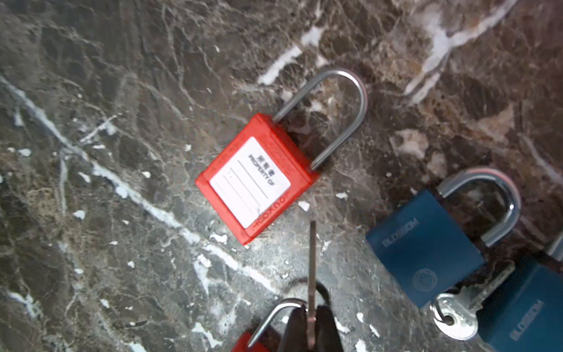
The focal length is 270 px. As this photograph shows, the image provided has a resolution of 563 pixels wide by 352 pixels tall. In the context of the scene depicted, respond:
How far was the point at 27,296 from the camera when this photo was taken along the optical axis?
0.692 ft

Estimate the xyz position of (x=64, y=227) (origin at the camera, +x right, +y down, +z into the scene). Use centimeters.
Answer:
(-13.8, 3.0, 19.3)

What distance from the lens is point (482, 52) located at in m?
0.11

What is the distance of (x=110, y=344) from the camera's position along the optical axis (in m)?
0.19

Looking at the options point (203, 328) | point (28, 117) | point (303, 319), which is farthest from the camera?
point (28, 117)

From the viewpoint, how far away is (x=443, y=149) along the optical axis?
11.8 cm

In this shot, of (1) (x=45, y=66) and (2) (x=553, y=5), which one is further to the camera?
(1) (x=45, y=66)

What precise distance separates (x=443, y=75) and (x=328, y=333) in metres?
0.11

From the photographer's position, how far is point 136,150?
0.17m

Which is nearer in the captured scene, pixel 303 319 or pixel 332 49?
pixel 303 319

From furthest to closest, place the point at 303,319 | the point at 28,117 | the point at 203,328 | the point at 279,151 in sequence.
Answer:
the point at 28,117 > the point at 203,328 > the point at 279,151 > the point at 303,319

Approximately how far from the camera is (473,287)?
0.12 m

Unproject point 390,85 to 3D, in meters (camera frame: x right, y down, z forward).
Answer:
(0.051, -0.039, 0.122)

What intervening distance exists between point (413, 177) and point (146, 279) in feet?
0.54

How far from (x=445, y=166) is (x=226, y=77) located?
116mm

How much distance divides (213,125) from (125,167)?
0.205 ft

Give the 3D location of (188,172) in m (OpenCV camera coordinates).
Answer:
(-0.051, -0.002, 0.160)

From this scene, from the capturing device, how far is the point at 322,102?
13.3 cm

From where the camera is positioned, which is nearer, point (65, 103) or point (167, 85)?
point (167, 85)

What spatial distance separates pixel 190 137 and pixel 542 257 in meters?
0.17

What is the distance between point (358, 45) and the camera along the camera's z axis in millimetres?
124

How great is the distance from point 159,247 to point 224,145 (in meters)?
0.07

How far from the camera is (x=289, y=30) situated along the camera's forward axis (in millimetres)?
133
